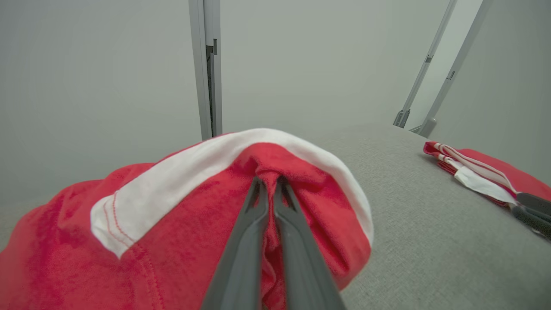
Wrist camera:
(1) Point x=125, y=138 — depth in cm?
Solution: 47.6 centimeters.
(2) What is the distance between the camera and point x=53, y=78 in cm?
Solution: 35.3 centimeters.
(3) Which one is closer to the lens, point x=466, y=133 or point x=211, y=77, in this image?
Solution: Point x=211, y=77.
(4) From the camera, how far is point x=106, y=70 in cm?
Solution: 39.2 centimeters.
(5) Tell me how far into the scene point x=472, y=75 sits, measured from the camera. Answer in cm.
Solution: 76.8 centimeters.
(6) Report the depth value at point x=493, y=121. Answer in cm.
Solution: 74.1 centimeters.
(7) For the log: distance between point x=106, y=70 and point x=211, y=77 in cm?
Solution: 21.3 centimeters.
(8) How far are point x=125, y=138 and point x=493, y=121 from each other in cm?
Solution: 118.4 centimeters.
